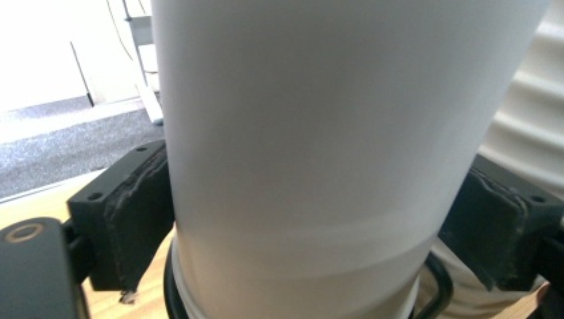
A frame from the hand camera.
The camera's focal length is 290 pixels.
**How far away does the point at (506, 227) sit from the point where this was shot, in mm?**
~68 mm.

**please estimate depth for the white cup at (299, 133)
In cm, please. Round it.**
~5 cm.

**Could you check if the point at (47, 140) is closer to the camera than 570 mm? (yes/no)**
No.

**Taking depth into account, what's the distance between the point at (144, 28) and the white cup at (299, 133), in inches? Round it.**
~67 in.

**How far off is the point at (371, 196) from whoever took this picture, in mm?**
~54 mm.

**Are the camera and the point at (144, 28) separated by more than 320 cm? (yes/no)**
No.

